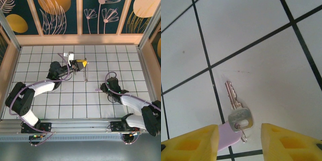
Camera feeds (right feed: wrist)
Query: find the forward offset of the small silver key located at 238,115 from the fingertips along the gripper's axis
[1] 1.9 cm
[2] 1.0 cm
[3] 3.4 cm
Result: 3
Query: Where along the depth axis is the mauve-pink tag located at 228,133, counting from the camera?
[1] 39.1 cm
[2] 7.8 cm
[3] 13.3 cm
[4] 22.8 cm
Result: 3
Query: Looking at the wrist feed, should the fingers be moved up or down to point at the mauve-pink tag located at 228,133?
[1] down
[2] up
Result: 1
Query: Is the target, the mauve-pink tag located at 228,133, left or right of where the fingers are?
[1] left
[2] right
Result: 1
